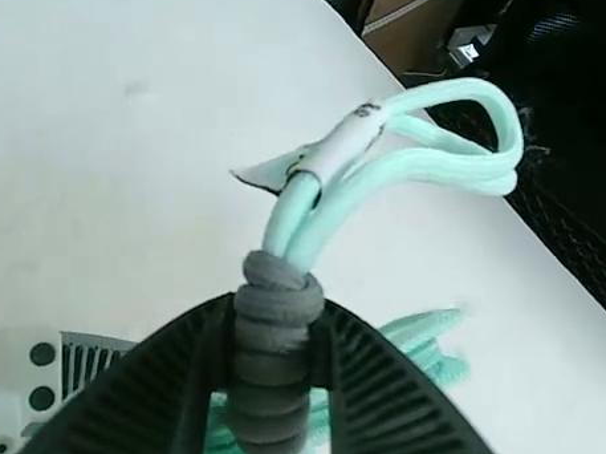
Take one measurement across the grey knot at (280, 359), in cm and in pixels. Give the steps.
True size: about 1.6 cm
Edge pixels: (235, 353), (309, 363)
Size in pixels = sqrt((309 - 235)^2 + (363 - 353)^2) = 75 px
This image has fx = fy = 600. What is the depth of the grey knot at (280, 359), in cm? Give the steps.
Depth = focal length * true size / size in pixels = 600 * 1.6 / 75 = 12.8 cm
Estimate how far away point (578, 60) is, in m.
0.538
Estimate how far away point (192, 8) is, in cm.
47.1
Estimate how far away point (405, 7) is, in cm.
125.6
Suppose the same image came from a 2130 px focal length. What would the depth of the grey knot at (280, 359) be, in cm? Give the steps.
Depth = focal length * true size / size in pixels = 2130 * 1.6 / 75 = 45.4 cm
